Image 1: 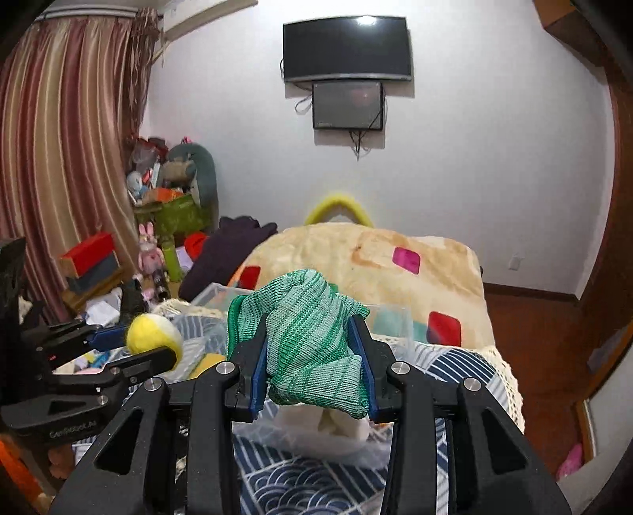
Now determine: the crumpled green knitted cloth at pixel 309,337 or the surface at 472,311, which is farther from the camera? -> The surface at 472,311.
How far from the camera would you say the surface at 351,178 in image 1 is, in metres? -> 1.378 metres.
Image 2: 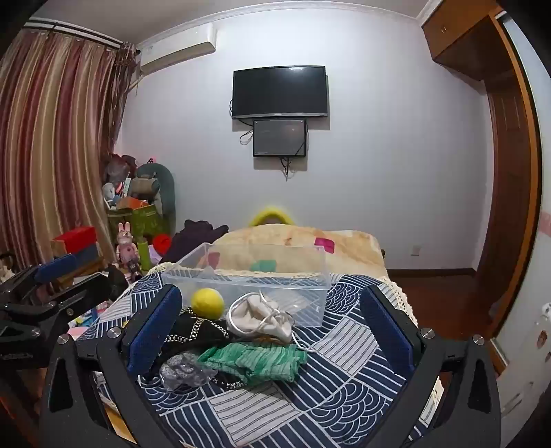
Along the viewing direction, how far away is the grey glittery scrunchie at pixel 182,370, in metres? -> 0.172 metres.
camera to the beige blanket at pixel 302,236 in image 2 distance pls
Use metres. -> 0.891 metres.
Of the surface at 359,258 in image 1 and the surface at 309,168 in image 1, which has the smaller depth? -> The surface at 359,258 in image 1.
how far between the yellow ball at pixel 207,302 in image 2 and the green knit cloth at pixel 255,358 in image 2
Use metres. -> 0.107 metres.
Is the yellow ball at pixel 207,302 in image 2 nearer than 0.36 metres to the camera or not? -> Yes.
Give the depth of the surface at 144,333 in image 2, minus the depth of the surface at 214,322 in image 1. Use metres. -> -0.243 metres.
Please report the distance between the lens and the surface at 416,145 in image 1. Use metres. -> 1.168 metres.
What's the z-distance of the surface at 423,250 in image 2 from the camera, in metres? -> 1.529 metres.
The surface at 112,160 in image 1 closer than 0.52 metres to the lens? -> No.
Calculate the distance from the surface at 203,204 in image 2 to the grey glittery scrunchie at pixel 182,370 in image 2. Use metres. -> 1.713 metres.
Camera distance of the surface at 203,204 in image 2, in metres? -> 1.777 metres.
